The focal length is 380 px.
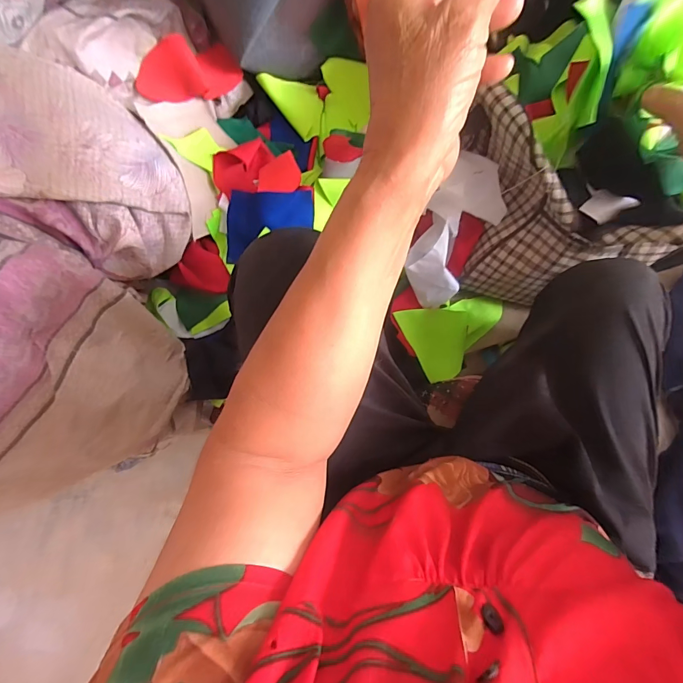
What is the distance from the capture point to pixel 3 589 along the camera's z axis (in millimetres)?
952

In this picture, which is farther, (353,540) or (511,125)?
(511,125)

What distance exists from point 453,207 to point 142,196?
1.364 ft

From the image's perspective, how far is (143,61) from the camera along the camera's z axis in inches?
20.82

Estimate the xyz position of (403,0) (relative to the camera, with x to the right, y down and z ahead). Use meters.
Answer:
(0.028, -0.153, 0.170)

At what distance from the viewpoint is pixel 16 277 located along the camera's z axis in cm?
36.7

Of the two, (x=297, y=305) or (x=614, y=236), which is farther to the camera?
(x=614, y=236)

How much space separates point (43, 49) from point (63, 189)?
23.4 cm

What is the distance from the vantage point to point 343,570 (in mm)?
225

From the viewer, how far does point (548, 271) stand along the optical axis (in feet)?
1.783

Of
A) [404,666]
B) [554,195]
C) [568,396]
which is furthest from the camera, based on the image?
[554,195]

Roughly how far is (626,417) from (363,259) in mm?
335

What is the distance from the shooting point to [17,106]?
39.5cm

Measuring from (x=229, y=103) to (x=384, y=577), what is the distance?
0.687 m

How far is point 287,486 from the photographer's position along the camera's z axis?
23.2cm

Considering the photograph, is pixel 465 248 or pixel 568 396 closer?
pixel 568 396

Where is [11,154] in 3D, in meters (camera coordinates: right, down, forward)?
(-0.334, -0.189, 0.383)

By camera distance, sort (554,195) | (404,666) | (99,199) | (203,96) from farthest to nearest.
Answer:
1. (203,96)
2. (554,195)
3. (99,199)
4. (404,666)

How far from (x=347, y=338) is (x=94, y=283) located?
0.353 m

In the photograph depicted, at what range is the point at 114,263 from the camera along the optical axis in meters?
0.493

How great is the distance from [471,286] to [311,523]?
50.1 cm

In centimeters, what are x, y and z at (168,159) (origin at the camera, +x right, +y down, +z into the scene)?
(-23.3, -24.4, 50.9)

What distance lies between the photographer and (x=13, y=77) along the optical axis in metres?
0.408
